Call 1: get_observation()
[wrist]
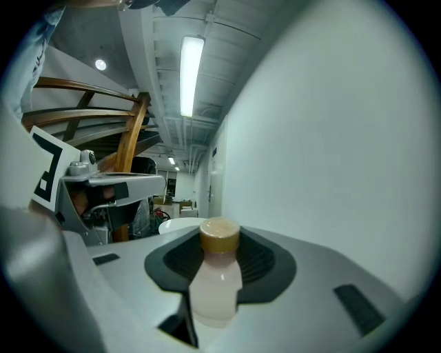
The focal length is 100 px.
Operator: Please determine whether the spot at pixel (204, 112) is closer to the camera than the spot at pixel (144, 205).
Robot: no
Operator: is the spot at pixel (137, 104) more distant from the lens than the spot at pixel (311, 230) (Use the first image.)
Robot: yes
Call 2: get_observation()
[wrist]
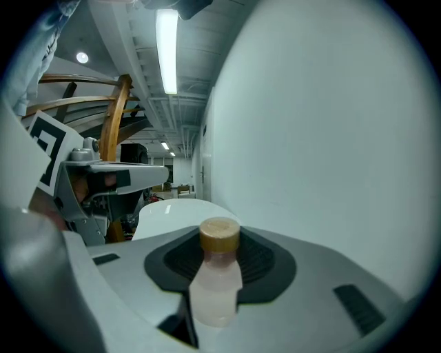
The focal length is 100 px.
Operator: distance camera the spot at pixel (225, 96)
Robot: 0.696 m.
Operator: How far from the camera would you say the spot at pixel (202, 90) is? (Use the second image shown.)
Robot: It's roughly 1.343 m from the lens.
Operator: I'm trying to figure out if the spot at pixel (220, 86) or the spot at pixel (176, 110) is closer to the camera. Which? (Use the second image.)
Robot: Going with the spot at pixel (220, 86).
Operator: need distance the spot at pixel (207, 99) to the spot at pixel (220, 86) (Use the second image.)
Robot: Roughly 0.662 m in a straight line.
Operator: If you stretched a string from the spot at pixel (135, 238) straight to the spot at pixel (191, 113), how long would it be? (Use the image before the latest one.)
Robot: Close to 1.808 m.
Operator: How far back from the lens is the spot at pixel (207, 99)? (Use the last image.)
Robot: 1.377 m.
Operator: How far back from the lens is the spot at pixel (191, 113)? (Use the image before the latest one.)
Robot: Roughly 1.226 m.
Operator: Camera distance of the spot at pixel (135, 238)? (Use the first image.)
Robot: Close to 1.010 m.
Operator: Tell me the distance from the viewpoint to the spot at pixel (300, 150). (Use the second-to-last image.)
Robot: The camera is 0.323 m from the spot at pixel (300, 150).
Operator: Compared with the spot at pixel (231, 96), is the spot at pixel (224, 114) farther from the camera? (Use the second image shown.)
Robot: yes
